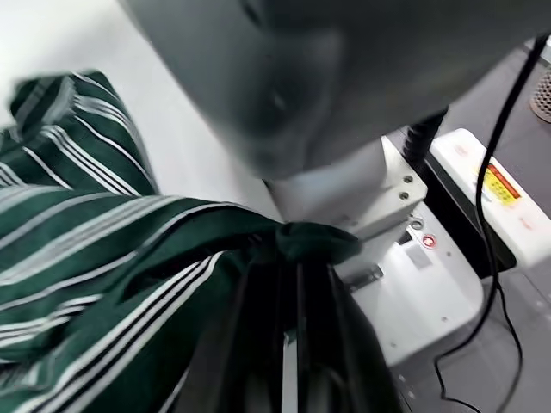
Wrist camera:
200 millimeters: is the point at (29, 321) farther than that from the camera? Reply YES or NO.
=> NO
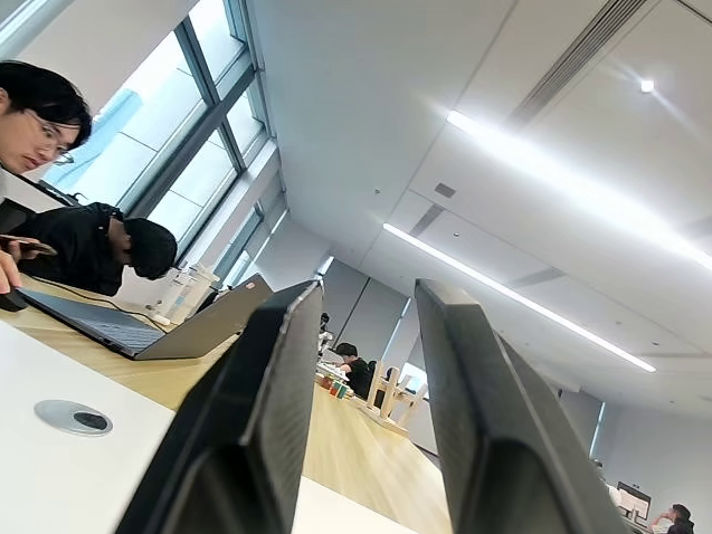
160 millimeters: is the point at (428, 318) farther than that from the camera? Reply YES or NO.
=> NO
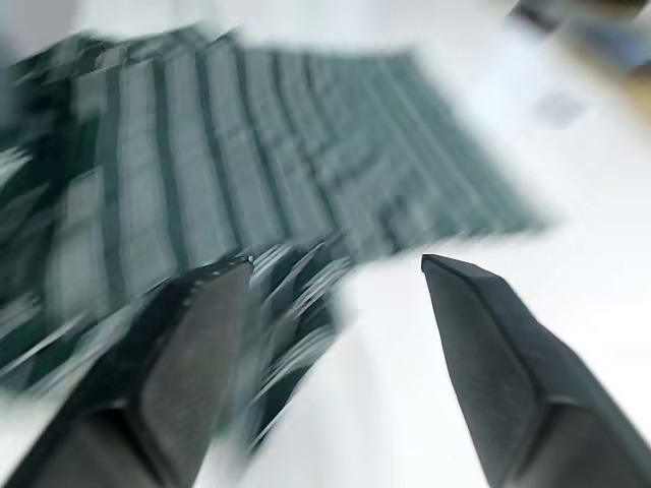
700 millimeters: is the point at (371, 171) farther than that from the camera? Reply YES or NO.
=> NO
